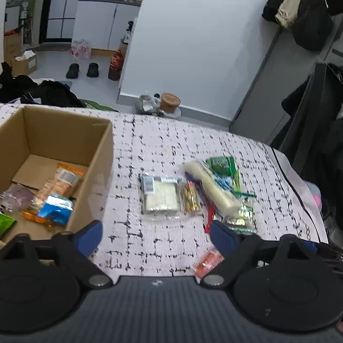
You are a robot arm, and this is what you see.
| the cardboard box at pixel (35, 147) to point (131, 85) straight line (m) | 1.145 |
| the cardboard box at pixel (35, 147) distance from viewpoint (m) | 0.275 |
| point (29, 159) compared to point (241, 103), nearer | point (29, 159) |
| point (133, 28) depth value (m) | 0.979 |
| point (204, 55) camera depth (m) | 1.147 |
| point (111, 249) z-depth (m) | 0.233 |
| relative depth point (131, 85) wrt point (112, 335) (m) | 1.234 |
